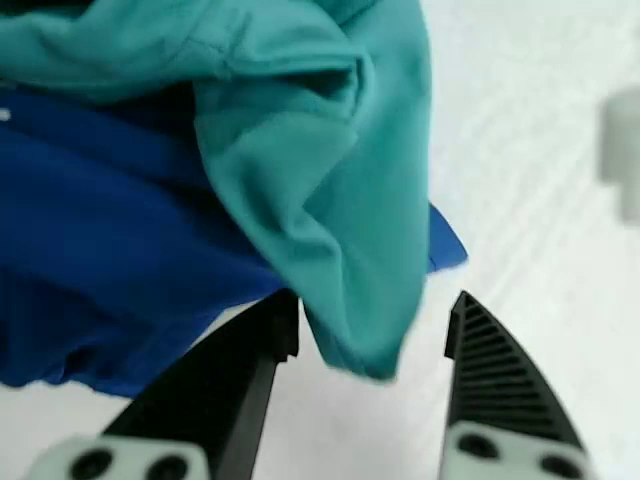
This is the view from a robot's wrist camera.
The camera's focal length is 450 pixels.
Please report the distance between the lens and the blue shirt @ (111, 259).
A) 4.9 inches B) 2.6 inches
A
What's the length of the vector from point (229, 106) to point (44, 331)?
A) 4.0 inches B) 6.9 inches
A
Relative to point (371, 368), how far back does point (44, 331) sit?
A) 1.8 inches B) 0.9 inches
A
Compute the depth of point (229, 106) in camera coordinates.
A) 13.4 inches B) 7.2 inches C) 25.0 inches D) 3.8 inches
D
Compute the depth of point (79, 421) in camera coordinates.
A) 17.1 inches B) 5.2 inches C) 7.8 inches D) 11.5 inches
C
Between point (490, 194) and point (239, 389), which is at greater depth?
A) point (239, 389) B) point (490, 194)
B
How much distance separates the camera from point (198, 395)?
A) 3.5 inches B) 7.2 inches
A
